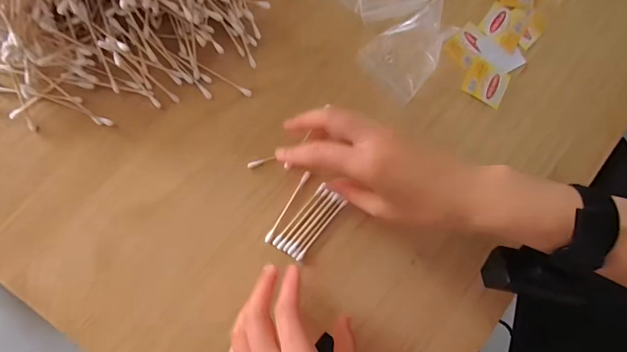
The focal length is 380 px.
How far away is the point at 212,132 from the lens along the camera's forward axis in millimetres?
333

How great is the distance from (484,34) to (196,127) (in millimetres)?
294

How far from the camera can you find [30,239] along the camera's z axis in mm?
308

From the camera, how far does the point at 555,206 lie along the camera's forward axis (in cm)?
24.9

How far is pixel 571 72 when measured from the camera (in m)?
0.384

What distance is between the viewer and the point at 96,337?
304 millimetres

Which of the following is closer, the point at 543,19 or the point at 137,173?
the point at 137,173

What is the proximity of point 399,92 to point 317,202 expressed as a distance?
0.433 ft

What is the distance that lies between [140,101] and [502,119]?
340 mm

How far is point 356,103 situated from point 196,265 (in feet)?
0.671

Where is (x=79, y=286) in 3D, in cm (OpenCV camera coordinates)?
(-19.3, 9.1, 30.9)

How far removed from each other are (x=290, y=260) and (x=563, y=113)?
309 millimetres

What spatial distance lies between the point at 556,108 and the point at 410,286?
234mm

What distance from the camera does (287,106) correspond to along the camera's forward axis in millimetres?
343

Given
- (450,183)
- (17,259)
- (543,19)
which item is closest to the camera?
(450,183)

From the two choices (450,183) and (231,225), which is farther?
(231,225)

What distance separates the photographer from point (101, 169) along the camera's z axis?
12.51 inches

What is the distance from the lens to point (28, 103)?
0.308 m

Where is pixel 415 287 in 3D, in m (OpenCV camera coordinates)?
(0.093, 0.102, 0.343)

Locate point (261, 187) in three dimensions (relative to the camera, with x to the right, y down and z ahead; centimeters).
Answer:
(-4.6, 1.0, 33.2)

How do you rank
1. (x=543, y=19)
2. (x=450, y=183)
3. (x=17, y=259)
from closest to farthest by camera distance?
(x=450, y=183)
(x=17, y=259)
(x=543, y=19)

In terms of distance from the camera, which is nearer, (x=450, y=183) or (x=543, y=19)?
(x=450, y=183)

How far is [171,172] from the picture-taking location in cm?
32.3
